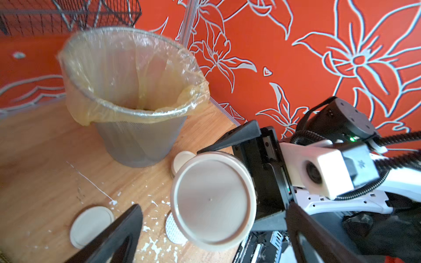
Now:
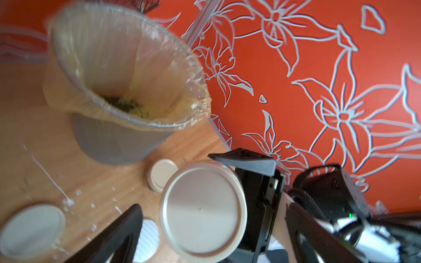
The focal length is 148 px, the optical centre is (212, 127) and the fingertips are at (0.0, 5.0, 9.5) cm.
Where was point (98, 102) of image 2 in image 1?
[108, 105]
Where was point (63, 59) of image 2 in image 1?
[75, 79]
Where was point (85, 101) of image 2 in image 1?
[98, 107]
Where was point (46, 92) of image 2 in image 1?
[71, 111]
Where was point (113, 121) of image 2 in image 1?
[124, 119]
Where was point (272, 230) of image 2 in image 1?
[291, 181]
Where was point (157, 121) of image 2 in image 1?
[160, 110]
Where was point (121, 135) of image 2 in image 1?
[137, 134]
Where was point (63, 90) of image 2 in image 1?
[80, 104]
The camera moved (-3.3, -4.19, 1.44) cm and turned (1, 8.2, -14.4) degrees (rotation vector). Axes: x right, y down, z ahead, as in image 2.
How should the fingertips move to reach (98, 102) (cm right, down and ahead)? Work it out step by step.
Match in image 1: (108, 105)
Lens distortion: small
With the camera's turn undone = (108, 105) rotated by (-1, -8.2, 14.4) degrees = (83, 74)
Shift in y = 74 − 102 = -28 px
Pixels from centre = 74 − 127 = -53 px
Depth = (focal length × move down − pixels from centre × move ahead) / shift = (148 × (-4.19) − (-53) × 1.44) / (-28) = (-620.12 − (-76.32)) / (-28) = -543.8 / (-28) = 19.4 cm
Right of the camera ≈ -15.0 cm
Down from the camera ≈ -3.1 cm
Offset = (right, down, depth) − fingertips = (-15.0, -3.1, 19.4) − (0.0, 5.0, 9.5) = (-15.0, -8.1, 9.9) cm
Between the fingers? no
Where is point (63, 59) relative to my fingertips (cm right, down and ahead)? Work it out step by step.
Match in image 1: (75, 79)
Lens distortion: small
With the camera's turn undone = (75, 79) rotated by (-1, -8.2, 14.4) degrees = (51, 34)
Shift in y = 34 − 59 = -25 px
Pixels from centre = 34 − 127 = -93 px
Depth = (focal length × move down − pixels from centre × move ahead) / shift = (148 × (-4.19) − (-93) × 1.44) / (-25) = (-620.12 − (-133.92)) / (-25) = -486.2 / (-25) = 19.4 cm
Right of the camera ≈ -19.7 cm
Down from the camera ≈ -8.4 cm
Offset = (right, down, depth) − fingertips = (-19.7, -8.4, 19.4) − (0.0, 5.0, 9.5) = (-19.7, -13.4, 9.9) cm
Between the fingers? no
